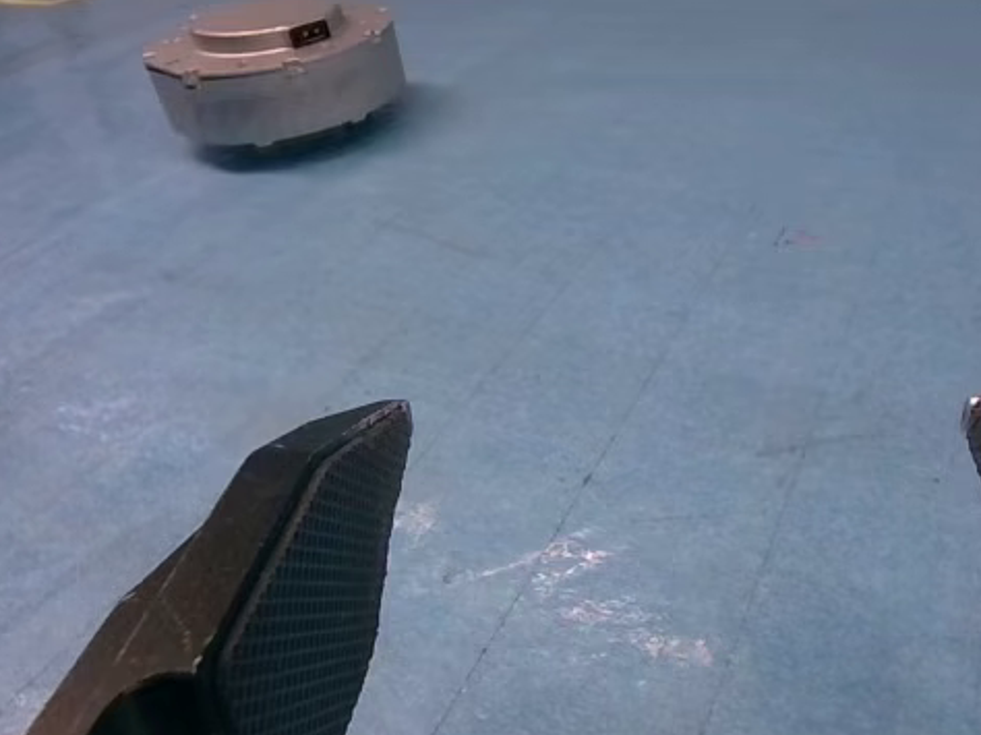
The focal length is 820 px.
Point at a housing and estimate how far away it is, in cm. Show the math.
Position in the image: (276, 69)
Endpoints: (160, 98), (395, 39)
Size in the image = sqrt((395 - 160)^2 + (98 - 39)^2) = 242 px
Actual size ≈ 9.0 cm
Depth = focal length * actual size / size in the image = 820 * 9.0 / 242 = 30.5 cm
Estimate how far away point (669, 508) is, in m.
0.159
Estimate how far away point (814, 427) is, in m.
0.173
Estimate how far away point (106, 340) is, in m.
0.222
